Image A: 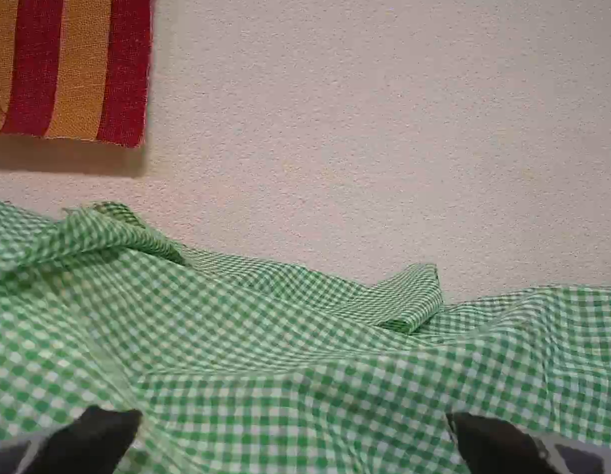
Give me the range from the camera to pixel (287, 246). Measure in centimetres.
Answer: ~52.2 centimetres
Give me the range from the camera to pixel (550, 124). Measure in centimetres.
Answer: ~56.5 centimetres
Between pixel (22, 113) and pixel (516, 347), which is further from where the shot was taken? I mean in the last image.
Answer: pixel (22, 113)
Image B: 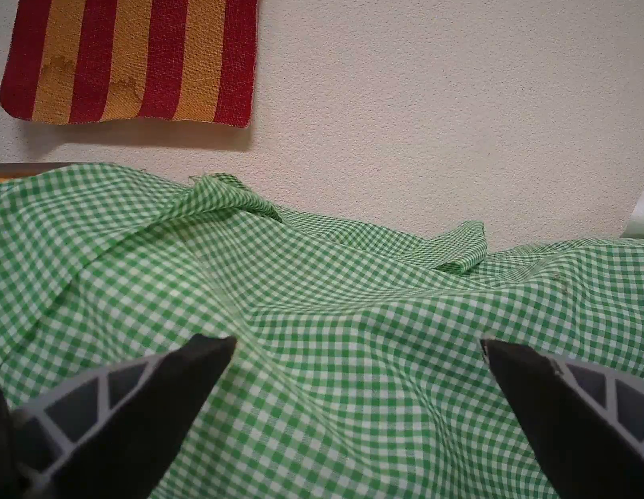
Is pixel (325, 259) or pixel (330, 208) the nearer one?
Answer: pixel (325, 259)
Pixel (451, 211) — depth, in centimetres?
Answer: ~51.7 centimetres
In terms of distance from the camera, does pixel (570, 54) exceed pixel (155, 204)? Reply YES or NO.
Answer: YES
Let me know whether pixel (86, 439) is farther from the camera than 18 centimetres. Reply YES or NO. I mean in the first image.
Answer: NO
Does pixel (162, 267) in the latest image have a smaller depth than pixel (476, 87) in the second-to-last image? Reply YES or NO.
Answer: YES
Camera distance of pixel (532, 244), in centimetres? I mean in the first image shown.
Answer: ~56.4 centimetres
